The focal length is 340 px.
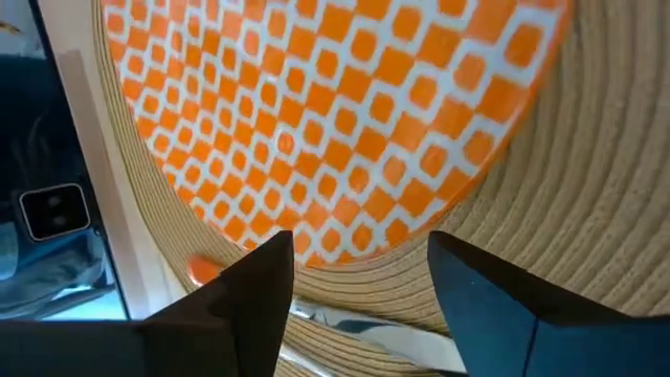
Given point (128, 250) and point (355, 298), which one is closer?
point (355, 298)

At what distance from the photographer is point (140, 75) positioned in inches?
7.03

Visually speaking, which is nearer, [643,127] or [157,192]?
[643,127]

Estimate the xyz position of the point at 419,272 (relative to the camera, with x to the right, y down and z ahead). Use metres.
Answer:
(0.036, 0.035, 0.140)

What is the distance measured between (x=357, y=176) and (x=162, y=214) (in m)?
0.180

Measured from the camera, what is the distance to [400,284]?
0.482 feet

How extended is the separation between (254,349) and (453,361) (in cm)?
10.6

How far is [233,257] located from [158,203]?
0.269 feet

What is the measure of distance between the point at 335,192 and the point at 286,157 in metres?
0.028

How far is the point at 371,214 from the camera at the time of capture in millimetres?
129

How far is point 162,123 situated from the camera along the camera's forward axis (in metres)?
0.179

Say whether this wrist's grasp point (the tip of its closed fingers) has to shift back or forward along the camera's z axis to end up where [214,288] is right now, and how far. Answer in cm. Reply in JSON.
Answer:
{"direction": "back", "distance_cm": 4.2}

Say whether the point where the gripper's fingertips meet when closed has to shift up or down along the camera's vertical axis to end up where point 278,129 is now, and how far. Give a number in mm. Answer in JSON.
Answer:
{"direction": "up", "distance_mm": 45}

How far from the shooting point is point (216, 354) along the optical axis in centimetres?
4.9

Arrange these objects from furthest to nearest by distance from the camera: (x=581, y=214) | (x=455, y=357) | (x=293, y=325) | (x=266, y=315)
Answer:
(x=293, y=325) → (x=455, y=357) → (x=581, y=214) → (x=266, y=315)

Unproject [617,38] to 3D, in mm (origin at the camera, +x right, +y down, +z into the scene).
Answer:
(74, -40, 88)

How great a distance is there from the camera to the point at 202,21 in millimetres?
155

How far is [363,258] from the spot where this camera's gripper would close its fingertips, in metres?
0.025

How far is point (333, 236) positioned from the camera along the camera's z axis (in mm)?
141

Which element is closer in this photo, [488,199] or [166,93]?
[488,199]

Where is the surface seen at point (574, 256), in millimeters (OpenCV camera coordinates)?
(77, 21, 106)

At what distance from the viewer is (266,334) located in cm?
7.4

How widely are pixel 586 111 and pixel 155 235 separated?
0.912 feet

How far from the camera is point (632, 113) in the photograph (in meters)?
0.090

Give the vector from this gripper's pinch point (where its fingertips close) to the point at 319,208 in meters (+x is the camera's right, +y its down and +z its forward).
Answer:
(-0.016, -0.010, 0.035)

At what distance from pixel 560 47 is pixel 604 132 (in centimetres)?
2.7

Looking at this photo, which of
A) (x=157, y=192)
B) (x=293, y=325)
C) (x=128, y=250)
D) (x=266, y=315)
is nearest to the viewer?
(x=266, y=315)
